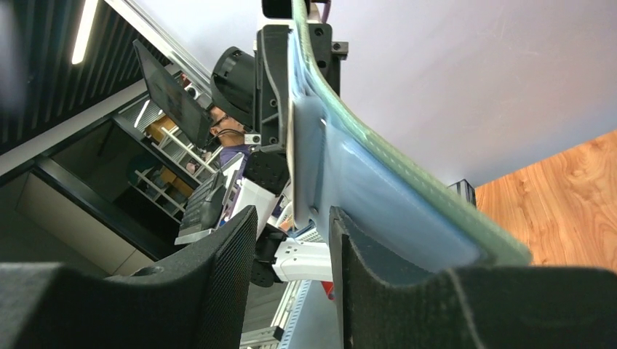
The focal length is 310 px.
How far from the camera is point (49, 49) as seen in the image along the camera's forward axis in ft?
9.375

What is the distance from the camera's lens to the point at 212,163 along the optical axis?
434.7 cm

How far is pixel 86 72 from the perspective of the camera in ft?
11.435

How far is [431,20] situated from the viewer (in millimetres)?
529

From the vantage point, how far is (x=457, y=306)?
1.25 inches

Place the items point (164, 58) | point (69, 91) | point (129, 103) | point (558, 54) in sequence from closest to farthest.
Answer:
point (558, 54) → point (164, 58) → point (69, 91) → point (129, 103)

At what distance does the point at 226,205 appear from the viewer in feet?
2.063

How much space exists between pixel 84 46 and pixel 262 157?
11.837ft

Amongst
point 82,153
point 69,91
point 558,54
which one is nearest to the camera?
point 558,54

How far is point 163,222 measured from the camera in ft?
14.207

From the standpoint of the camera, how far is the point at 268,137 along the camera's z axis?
0.813 feet

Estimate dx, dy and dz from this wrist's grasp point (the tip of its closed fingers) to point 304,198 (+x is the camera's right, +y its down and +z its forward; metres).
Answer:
(0.005, -0.007, 0.011)

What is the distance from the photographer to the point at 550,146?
579 mm

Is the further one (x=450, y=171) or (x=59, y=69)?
(x=59, y=69)

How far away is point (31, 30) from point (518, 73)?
352.0 centimetres

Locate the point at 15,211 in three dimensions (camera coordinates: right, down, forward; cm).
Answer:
(-329.2, 43.7, 351.8)

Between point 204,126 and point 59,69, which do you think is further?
point 59,69

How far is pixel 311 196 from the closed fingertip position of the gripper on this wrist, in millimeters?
15

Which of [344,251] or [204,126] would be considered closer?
[344,251]

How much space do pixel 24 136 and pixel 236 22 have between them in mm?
3949

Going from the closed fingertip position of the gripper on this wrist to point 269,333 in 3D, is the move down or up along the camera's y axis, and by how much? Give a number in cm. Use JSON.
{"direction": "down", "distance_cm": 39.6}

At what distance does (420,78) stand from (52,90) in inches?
155.55

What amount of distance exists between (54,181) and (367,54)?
4.069 metres

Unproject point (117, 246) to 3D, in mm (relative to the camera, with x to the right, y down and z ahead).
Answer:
(-2217, 865, 3657)

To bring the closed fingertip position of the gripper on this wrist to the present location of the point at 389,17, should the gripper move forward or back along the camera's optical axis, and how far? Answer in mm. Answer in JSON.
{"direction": "forward", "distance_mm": 396}

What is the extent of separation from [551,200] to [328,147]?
53.8 centimetres

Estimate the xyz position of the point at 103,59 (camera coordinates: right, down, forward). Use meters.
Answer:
(-2.326, -1.307, 3.567)
